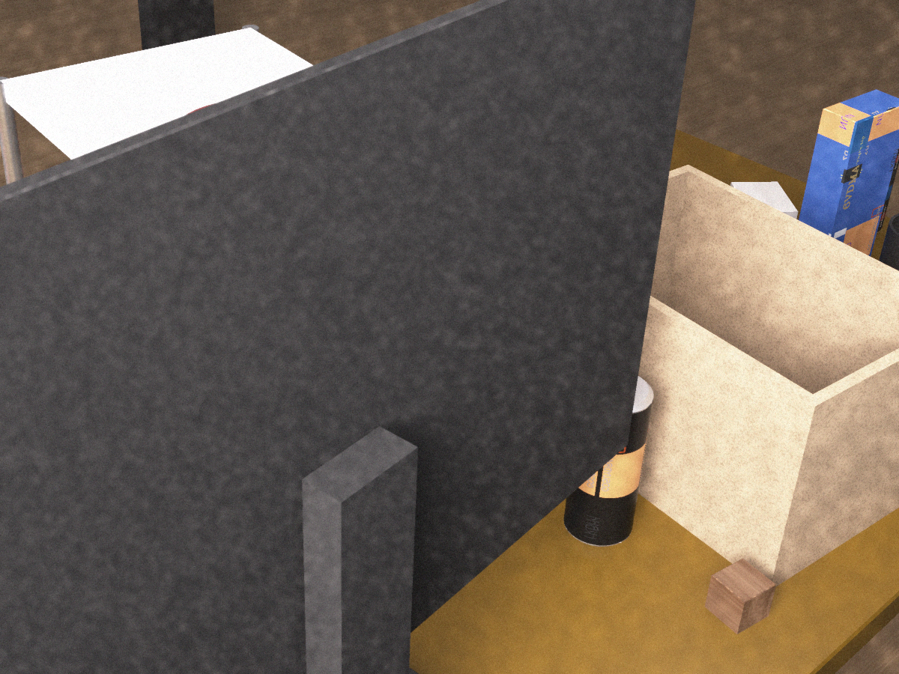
The distance from the camera to the box near [852, 168] is 125 cm.
The distance from the camera to the cube near [740, 595] comes out to 91 cm.
Between the surface at [755, 170] and the cube near [740, 595], the distance is 76 cm.
Between the surface at [755, 170] and the surface at [402, 7], the greater distance from the camera belongs to the surface at [402, 7].
Measured from the camera, the surface at [58, 259] is 45 cm away.
Relative to the camera, the surface at [849, 372] sits at a depth of 108 cm.
